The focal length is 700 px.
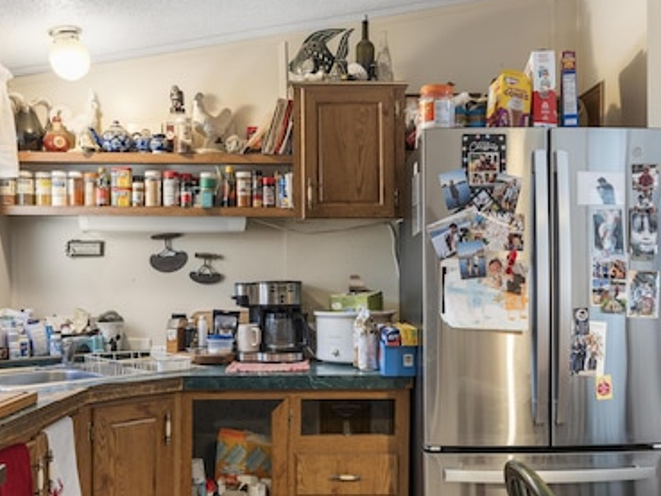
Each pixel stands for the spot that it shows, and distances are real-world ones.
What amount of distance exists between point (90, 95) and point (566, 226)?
2178mm

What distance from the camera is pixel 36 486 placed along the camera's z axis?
1936 mm

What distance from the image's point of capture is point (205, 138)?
3.18 metres

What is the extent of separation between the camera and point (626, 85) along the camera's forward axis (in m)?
2.73

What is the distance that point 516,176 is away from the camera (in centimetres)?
232

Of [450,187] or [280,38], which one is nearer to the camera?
[450,187]

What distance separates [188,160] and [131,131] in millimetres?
364

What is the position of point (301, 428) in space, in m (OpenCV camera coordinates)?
(-0.11, 0.67, 2.59)

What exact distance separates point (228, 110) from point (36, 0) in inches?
38.9

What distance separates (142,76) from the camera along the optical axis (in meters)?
3.29

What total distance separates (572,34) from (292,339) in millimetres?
1895

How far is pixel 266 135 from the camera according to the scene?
3120 millimetres

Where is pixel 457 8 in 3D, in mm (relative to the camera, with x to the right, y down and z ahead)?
(589, -1106, 3299)

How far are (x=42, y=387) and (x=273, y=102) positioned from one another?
5.46ft

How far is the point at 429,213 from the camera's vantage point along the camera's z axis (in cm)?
235

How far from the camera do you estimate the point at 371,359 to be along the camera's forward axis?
268 cm

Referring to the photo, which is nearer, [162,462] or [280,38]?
[162,462]

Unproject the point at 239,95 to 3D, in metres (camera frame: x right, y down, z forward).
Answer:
(-0.42, -0.70, 3.32)

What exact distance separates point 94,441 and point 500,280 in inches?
56.9

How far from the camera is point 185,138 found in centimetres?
308

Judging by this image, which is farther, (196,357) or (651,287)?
(196,357)
